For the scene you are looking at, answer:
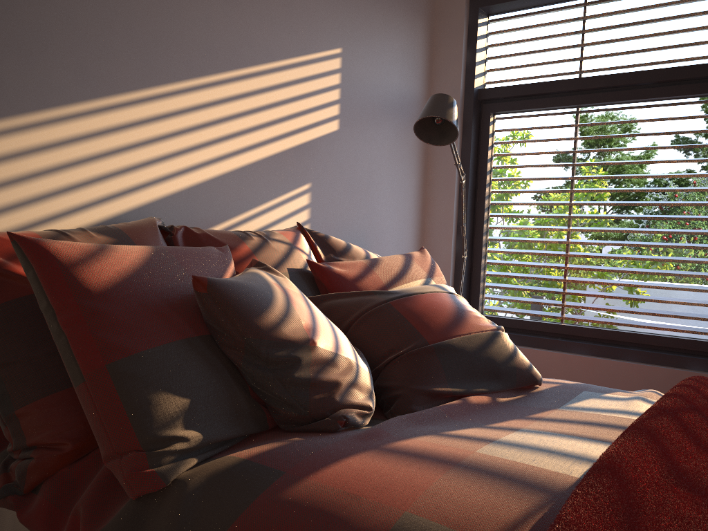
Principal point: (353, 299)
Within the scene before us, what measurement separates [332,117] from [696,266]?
6.30ft

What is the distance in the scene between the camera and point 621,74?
3094 mm

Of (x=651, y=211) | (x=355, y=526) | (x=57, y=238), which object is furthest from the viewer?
(x=651, y=211)

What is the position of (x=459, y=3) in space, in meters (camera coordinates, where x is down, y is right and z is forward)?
(-1.67, 0.60, 3.46)

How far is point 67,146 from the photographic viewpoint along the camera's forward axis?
1851 mm

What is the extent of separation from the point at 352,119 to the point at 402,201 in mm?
618

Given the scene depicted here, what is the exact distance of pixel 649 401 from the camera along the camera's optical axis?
182 centimetres

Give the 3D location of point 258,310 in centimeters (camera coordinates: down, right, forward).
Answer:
(3, -23, 147)

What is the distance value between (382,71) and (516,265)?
1316 mm

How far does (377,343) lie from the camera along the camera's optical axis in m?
1.87

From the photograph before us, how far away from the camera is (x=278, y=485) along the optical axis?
46.7 inches

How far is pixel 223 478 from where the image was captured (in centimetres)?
124

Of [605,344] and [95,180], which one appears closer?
[95,180]

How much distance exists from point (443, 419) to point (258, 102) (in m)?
1.54

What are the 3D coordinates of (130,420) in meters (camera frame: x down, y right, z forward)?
(0.25, -0.46, 1.26)

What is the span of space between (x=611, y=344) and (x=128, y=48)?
264cm

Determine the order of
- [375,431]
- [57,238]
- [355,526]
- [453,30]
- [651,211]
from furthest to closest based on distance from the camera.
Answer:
1. [453,30]
2. [651,211]
3. [57,238]
4. [375,431]
5. [355,526]

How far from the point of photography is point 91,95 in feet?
6.23

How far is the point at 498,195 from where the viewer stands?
3.58 m

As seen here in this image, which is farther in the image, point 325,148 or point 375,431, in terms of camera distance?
point 325,148

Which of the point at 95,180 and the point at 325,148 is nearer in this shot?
the point at 95,180

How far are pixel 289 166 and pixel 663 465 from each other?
198 cm

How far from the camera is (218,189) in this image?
235 centimetres
